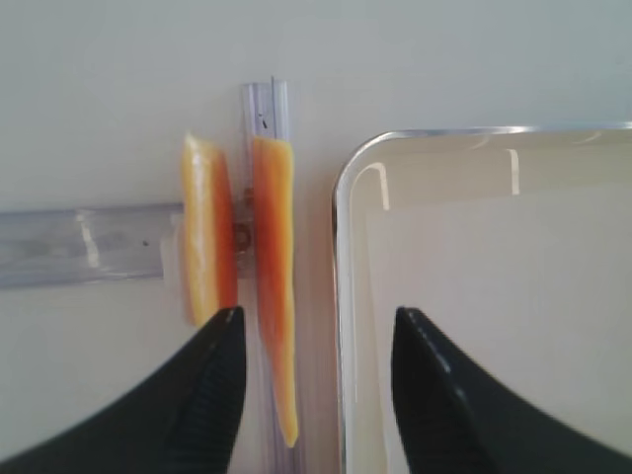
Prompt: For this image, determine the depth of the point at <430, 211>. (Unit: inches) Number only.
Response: 9.2

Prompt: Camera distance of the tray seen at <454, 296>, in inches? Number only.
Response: 9.5

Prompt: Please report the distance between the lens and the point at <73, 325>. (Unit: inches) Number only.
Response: 8.8

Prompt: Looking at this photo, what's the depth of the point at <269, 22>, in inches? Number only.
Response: 8.2

